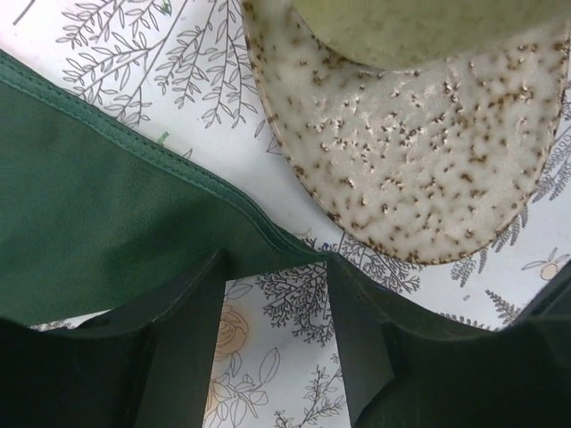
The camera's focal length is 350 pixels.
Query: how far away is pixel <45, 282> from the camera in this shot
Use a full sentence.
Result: The estimated depth of pixel <45, 282> from the camera is 14.6 cm.
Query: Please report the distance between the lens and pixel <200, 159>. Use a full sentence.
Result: The distance between the lens and pixel <200, 159> is 14.2 cm.
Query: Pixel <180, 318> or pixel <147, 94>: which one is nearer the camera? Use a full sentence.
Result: In the comparison between pixel <180, 318> and pixel <147, 94>, the closer to the camera is pixel <180, 318>.
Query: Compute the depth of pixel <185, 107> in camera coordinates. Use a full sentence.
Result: The range from the camera to pixel <185, 107> is 13.7 cm.
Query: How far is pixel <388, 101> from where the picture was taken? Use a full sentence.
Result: Relative to the camera, pixel <388, 101> sits at a depth of 13.6 cm.
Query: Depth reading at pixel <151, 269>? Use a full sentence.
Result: In camera coordinates, pixel <151, 269> has a depth of 14.9 cm.
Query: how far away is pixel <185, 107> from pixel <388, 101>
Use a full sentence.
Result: The vector from pixel <388, 101> to pixel <185, 107> has a length of 7.9 cm.
